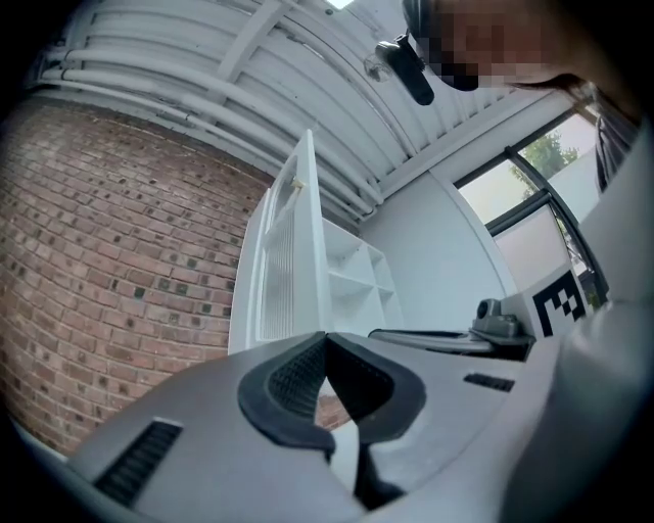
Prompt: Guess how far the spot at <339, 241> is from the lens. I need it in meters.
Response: 1.009 meters

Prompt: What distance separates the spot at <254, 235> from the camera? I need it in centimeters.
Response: 51.8 centimeters

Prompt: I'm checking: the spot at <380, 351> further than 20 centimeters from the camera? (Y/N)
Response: N

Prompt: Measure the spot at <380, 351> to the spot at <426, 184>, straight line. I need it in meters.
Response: 1.931 meters

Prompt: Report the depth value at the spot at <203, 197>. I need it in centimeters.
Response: 68.1 centimeters

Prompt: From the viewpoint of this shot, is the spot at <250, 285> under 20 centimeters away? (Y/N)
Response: N

